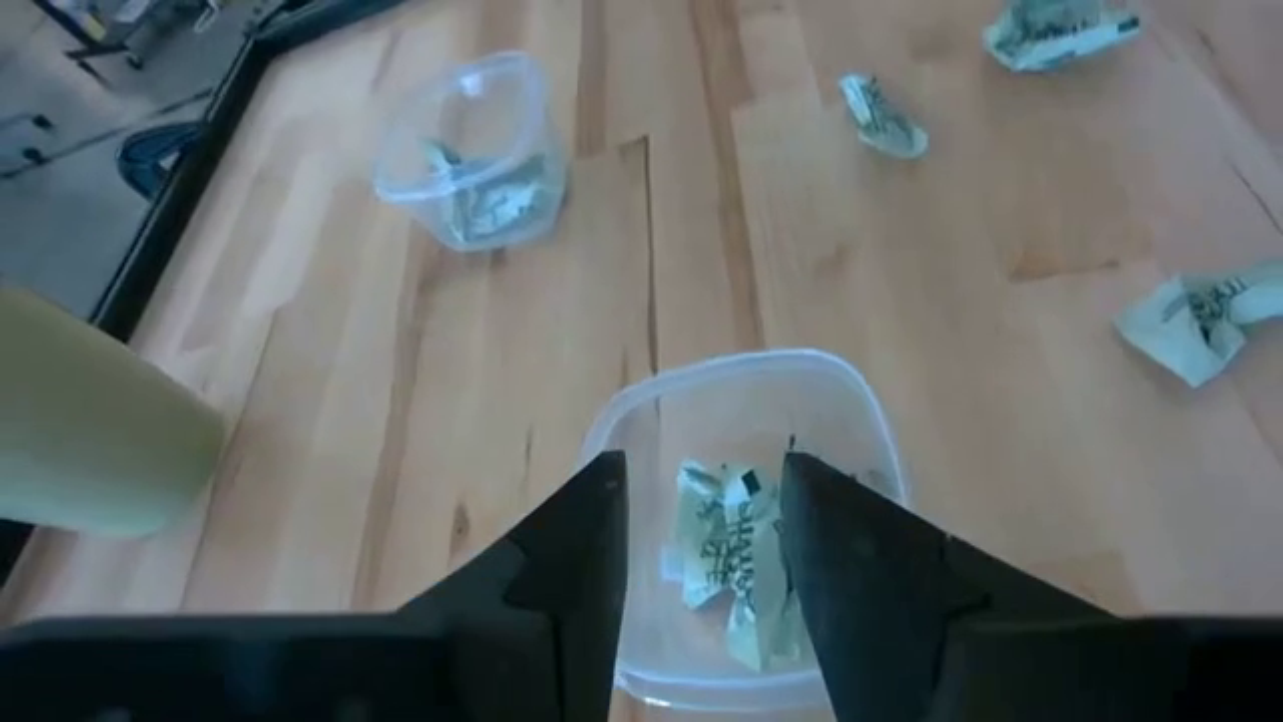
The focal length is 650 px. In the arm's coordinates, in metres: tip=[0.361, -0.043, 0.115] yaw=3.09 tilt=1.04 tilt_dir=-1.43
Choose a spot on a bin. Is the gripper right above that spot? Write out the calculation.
Bin: at (692, 426)
Spot straight below the gripper: (789, 632)
Offset right in the image ≈ -0.027 m
Offset up in the image ≈ 0.080 m
Image right, in the arm's axes = (cos(yaw), sin(yaw)) = (cos(3.09), sin(3.09)) = (-0.999, 0.052)
Image up, in the arm's axes = (-sin(yaw), cos(yaw)) = (-0.052, -0.999)
Move = offset right × image right + offset up × image up = -0.027 × (-0.999, 0.052) + 0.080 × (-0.052, -0.999) = (0.023, -0.081) m
Goal = tip + move = (0.361, -0.043) + (0.023, -0.081) = (0.384, -0.124) m
Distance to move = √(0.023² + (-0.081)²) = 0.084 m
Lined up (within 0.02 m)? 0.084 ≥ 0.02, so no
